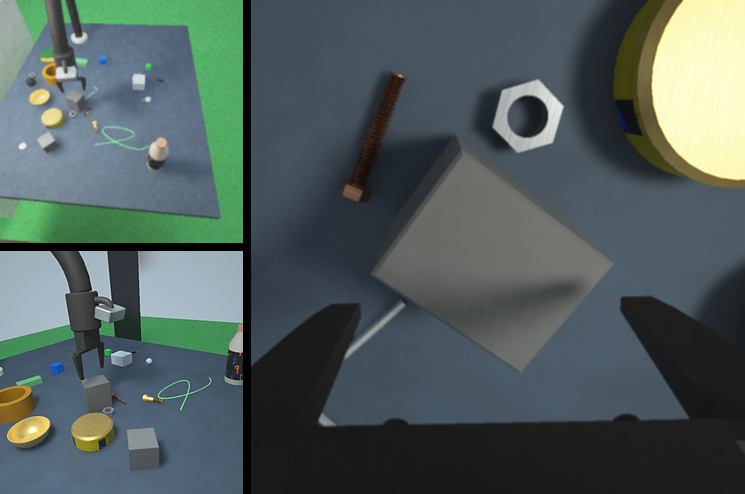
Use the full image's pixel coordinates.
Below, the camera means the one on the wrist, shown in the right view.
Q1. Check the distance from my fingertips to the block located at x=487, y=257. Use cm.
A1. 2.0 centimeters.

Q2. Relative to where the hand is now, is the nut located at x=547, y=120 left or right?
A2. Right.

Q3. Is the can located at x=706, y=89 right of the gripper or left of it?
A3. Right.

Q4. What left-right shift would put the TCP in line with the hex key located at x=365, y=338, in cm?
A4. 5.4 centimeters to the left.

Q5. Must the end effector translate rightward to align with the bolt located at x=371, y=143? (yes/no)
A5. No.

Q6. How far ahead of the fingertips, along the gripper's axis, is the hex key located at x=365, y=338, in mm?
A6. 85 millimeters.

